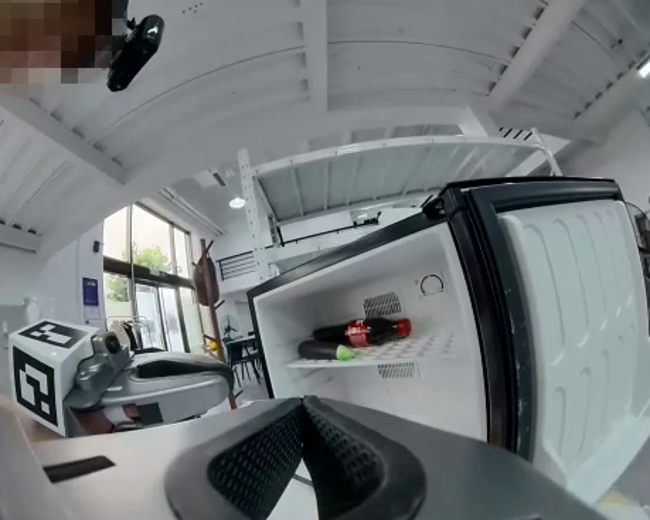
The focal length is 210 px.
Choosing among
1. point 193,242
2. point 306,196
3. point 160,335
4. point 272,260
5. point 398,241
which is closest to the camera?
point 398,241

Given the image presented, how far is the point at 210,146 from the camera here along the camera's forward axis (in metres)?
1.587

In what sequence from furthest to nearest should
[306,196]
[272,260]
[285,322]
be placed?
[306,196] → [272,260] → [285,322]

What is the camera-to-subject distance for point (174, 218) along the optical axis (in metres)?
4.994

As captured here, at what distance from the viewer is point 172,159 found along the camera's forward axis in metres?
1.554

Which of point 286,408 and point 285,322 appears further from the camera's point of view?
point 285,322

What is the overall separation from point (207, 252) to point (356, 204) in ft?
3.355

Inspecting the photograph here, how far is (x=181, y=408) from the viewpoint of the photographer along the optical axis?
11.4 cm

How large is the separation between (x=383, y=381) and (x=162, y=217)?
6229mm

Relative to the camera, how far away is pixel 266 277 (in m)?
0.808

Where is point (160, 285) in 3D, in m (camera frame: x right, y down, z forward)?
(-3.783, 0.492, 4.095)

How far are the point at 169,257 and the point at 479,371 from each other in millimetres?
6104

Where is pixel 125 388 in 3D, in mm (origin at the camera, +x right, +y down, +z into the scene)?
(-154, 95, 105)

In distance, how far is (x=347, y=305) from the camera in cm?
52.4

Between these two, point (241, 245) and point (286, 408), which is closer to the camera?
point (286, 408)

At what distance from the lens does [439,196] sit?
0.207 metres

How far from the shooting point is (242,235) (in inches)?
251.37

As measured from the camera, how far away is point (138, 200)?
5.338ft

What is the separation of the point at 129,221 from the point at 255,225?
465.8cm

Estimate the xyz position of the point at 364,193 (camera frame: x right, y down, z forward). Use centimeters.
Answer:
(26.2, -43.9, 139.8)

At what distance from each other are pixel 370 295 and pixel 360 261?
226 millimetres

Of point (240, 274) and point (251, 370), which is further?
point (240, 274)

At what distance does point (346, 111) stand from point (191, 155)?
1331mm
